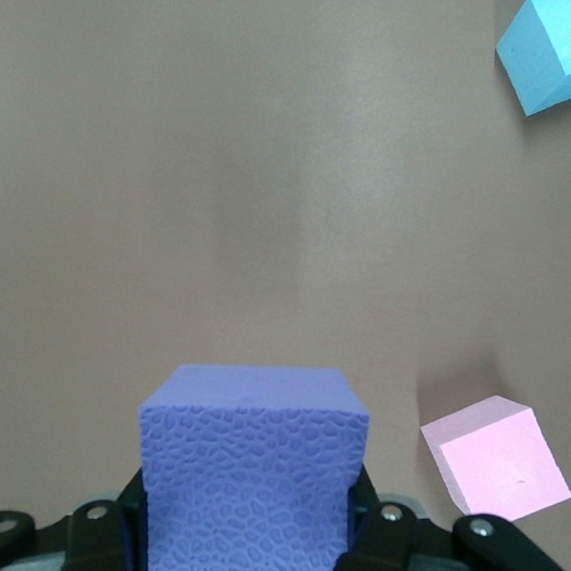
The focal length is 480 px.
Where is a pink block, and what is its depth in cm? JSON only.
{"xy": [496, 465], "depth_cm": 29.9}
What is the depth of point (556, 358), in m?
0.359
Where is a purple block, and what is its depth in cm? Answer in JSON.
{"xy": [253, 450], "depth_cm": 12.7}
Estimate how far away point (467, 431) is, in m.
0.309
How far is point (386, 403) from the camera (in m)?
0.363
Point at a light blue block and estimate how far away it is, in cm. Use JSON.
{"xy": [562, 46], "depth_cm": 31.3}
